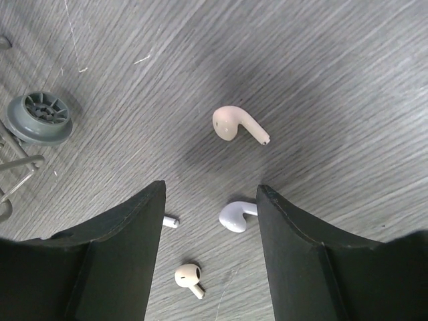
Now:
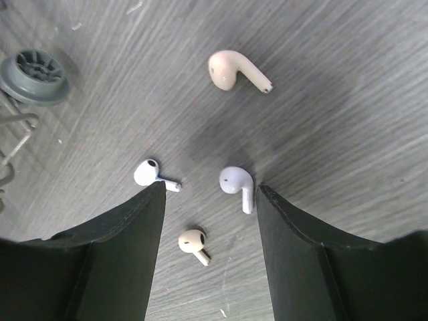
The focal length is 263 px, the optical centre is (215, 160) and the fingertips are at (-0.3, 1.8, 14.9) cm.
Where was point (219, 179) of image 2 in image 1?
[217, 217]
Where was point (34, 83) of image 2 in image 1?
[40, 124]
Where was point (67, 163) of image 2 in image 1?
[61, 194]
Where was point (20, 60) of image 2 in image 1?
[27, 102]
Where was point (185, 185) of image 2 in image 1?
[183, 221]
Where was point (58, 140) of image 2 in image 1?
[53, 172]
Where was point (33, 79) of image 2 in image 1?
[40, 120]
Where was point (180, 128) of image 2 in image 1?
[180, 169]
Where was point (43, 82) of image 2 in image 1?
[49, 123]
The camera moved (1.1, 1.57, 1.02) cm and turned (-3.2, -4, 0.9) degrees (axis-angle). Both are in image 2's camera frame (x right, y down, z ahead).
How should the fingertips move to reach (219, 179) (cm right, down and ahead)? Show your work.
Match in image 1: (217, 217)
Lens distortion: small
With the camera's turn undone = (217, 217) rotated by (3.2, 4, -0.9) degrees = (236, 202)
Parallax in y = 202 - 179 = 23 px
Pixels from centre = 202 - 160 = 42 px
Depth = (focal length * move down - pixels from centre * move ahead) / parallax = (263 * 1.57 - 42 * 1.02) / 23 = (412.91 - 42.84) / 23 = 370.07 / 23 = 16.1 cm
Right of the camera = (x - centre x) * depth / focal length = (219 - 215) * 16.1 / 263 = 0.2 cm
Down from the camera = (y - centre y) * depth / focal length = (179 - 160) * 16.1 / 263 = 1.2 cm
From the fingertips = (right, down, depth) - fingertips = (0.2, 1.2, 16.1) - (-0.3, 1.8, 14.9) = (0.5, -0.6, 1.2) cm
If I closed now, would that point be between the fingertips? maybe
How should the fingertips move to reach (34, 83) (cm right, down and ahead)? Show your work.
Match in image 1: (40, 124)
Lens distortion: small
With the camera's turn undone = (40, 124) rotated by (3.2, 4, -0.9) degrees = (63, 113)
Parallax in y = 113 - 83 = 30 px
Pixels from centre = 113 - 160 = -47 px
Depth = (focal length * move down - pixels from centre * move ahead) / parallax = (263 * 1.57 - (-47) * 1.02) / 30 = (412.91 - (-47.94)) / 30 = 460.85 / 30 = 15.4 cm
Right of the camera = (x - centre x) * depth / focal length = (34 - 215) * 15.4 / 263 = -10.6 cm
Down from the camera = (y - centre y) * depth / focal length = (83 - 160) * 15.4 / 263 = -4.5 cm
From the fingertips = (right, down, depth) - fingertips = (-10.6, -4.5, 15.4) - (-0.3, 1.8, 14.9) = (-10.3, -6.3, 0.5) cm
If I closed now, would that point be between the fingertips? no
